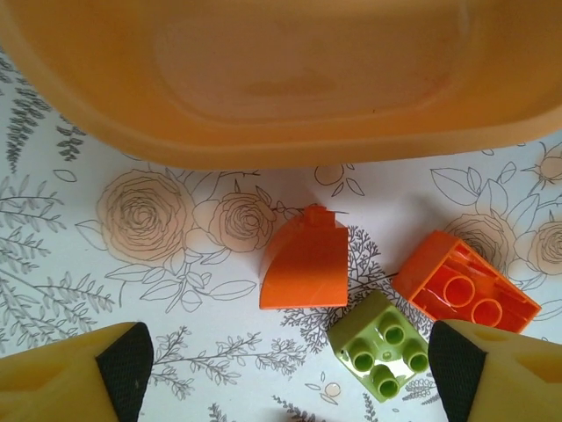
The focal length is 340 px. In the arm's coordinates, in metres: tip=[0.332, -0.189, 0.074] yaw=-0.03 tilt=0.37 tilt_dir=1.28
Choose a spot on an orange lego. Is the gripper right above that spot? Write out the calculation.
Orange lego: pixel (305, 258)
Where the gripper would land: (280, 294)
Gap right in the image ~ 0.010 m
Gap up in the image ~ 0.013 m
Image right, in the arm's axes = (cos(yaw), sin(yaw)) = (cos(-0.03), sin(-0.03)) = (1.000, -0.030)
Image up, in the arm's axes = (-sin(yaw), cos(yaw)) = (0.030, 1.000)
Move = gap right * image right + gap up * image up = 0.010 * (1.000, -0.030) + 0.013 * (0.030, 1.000) = (0.010, 0.013) m
Goal = tip + move = (0.332, -0.189) + (0.010, 0.013) = (0.342, -0.176) m
Distance to move = sqrt(0.010**2 + 0.013**2) = 0.016 m
Lined up (within 0.02 m)? 0.016 < 0.02, so yes
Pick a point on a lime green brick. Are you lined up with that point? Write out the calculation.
Lime green brick: pixel (373, 340)
Where the gripper would land: (280, 294)
Gap right in the image ~ 0.038 m
Gap up in the image ~ -0.023 m
Image right, in the arm's axes = (cos(yaw), sin(yaw)) = (cos(-0.03), sin(-0.03)) = (1.000, -0.030)
Image up, in the arm's axes = (-sin(yaw), cos(yaw)) = (0.030, 1.000)
Move = gap right * image right + gap up * image up = 0.038 * (1.000, -0.030) + (-0.023) * (0.030, 1.000) = (0.037, -0.024) m
Goal = tip + move = (0.332, -0.189) + (0.037, -0.024) = (0.369, -0.213) m
Distance to move = sqrt(0.037**2 + (-0.024)**2) = 0.044 m
Lined up (within 0.02 m)? 0.044 >= 0.02, so no
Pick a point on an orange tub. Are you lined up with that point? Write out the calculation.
Orange tub: pixel (196, 83)
Where the gripper would land: (280, 294)
Gap right in the image ~ -0.030 m
Gap up in the image ~ 0.081 m
Image right, in the arm's axes = (cos(yaw), sin(yaw)) = (cos(-0.03), sin(-0.03)) = (1.000, -0.030)
Image up, in the arm's axes = (-sin(yaw), cos(yaw)) = (0.030, 1.000)
Move = gap right * image right + gap up * image up = -0.030 * (1.000, -0.030) + 0.081 * (0.030, 1.000) = (-0.028, 0.082) m
Goal = tip + move = (0.332, -0.189) + (-0.028, 0.082) = (0.304, -0.107) m
Distance to move = sqrt((-0.028)**2 + 0.082**2) = 0.087 m
Lined up (within 0.02 m)? 0.087 >= 0.02, so no
